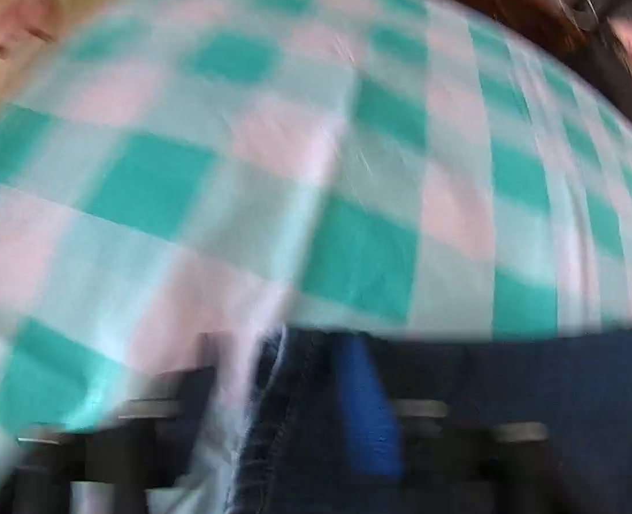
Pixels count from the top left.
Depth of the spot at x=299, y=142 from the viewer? 184 mm.
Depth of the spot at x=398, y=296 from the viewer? 167 mm.
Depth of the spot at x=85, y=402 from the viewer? 110 mm.
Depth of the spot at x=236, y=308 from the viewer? 144 mm.
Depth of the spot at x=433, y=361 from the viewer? 152 mm.
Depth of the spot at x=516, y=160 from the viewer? 238 mm.
